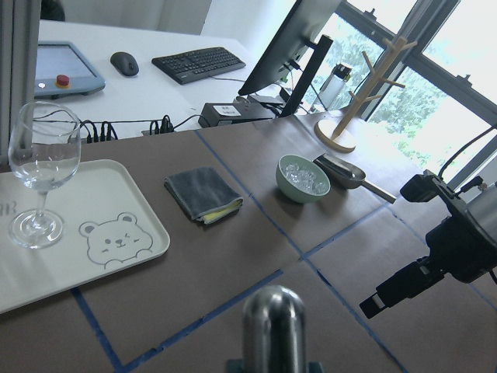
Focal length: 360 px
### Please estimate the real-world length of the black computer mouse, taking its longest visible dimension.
Roughly 0.095 metres

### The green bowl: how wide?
Roughly 0.134 metres

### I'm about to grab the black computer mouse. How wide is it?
Roughly 0.064 metres

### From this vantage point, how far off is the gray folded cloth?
Roughly 0.705 metres

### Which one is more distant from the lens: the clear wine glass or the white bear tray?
The white bear tray

